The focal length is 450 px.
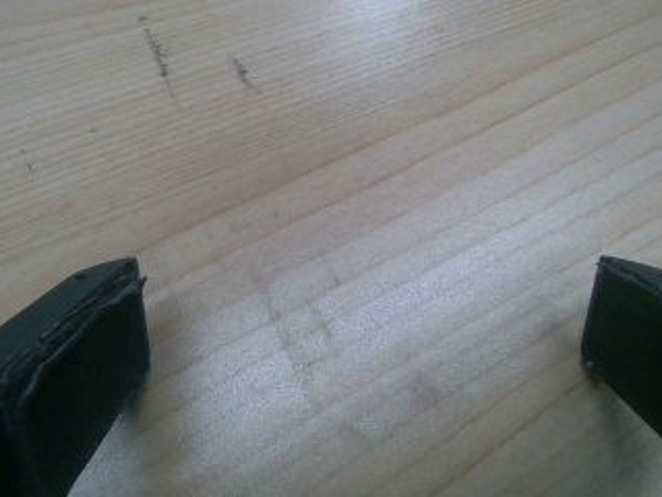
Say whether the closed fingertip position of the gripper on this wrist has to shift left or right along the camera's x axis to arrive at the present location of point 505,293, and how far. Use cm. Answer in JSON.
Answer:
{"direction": "right", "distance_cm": 3.3}

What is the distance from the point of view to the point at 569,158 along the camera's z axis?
120 mm

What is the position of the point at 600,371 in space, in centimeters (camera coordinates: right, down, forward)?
(5.4, 2.5, 9.2)

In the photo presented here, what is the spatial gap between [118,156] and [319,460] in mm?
91

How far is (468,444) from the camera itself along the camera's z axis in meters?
0.09

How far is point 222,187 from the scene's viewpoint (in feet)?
0.37

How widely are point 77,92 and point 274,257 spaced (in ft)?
0.26

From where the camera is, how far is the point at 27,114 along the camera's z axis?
0.403ft

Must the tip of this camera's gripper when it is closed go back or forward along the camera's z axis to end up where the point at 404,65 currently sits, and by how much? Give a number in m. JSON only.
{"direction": "forward", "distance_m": 0.021}

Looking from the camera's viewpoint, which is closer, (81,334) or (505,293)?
(81,334)

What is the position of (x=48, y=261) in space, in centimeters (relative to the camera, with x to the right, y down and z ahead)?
(-6.7, 0.3, 10.4)

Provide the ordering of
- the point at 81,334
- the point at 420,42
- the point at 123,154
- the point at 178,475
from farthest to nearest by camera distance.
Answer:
the point at 420,42 > the point at 123,154 > the point at 178,475 > the point at 81,334

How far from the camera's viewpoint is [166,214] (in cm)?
11.0

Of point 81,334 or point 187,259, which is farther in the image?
point 187,259

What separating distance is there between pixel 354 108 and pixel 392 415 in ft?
0.27

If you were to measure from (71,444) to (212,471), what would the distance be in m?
0.03

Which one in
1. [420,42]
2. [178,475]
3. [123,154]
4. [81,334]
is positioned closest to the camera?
[81,334]

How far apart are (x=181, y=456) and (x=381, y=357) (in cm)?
4.5

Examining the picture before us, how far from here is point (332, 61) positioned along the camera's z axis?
0.13m

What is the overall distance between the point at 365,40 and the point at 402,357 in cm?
9.7

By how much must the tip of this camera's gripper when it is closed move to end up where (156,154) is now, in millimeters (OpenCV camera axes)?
(-53, -32, 5)

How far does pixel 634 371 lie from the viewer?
0.240 feet

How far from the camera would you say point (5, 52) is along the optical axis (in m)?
0.13

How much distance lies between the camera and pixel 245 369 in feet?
0.31

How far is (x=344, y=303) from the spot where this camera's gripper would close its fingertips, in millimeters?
13

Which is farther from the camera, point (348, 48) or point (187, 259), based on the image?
point (348, 48)

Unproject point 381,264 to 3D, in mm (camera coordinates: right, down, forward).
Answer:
(12, 4, 106)
